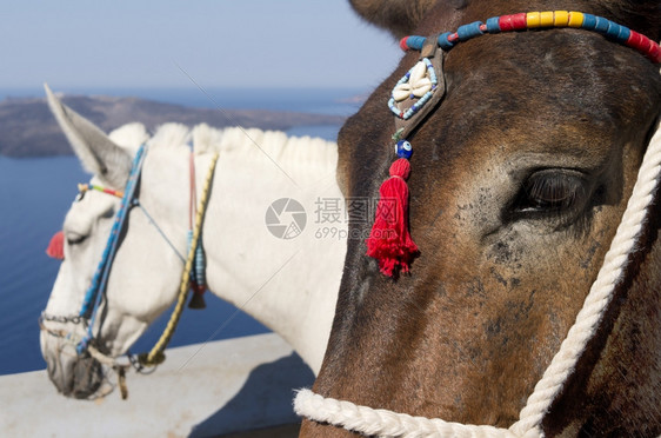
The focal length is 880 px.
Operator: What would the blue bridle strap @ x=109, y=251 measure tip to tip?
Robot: Approximately 1.2 ft.
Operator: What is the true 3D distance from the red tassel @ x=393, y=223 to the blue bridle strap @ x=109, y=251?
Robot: Approximately 2.4 ft.
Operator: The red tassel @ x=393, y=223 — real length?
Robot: Approximately 0.4 ft.
